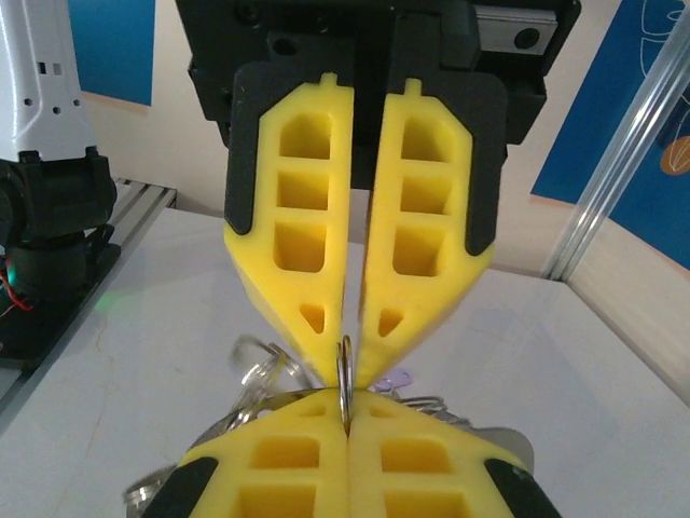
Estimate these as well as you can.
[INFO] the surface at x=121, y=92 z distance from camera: 61.4 cm.
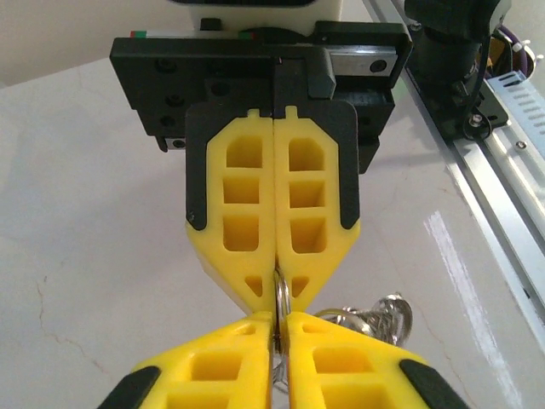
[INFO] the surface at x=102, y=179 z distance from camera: 45.1 cm.
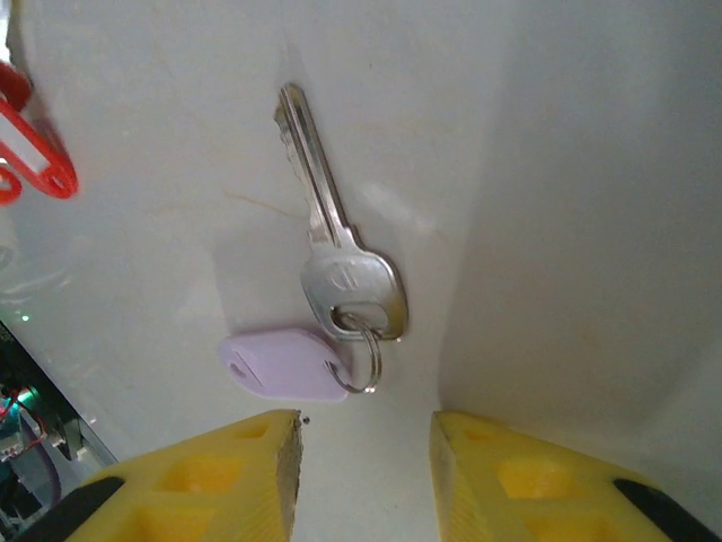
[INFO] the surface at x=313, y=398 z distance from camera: 11.6 cm.
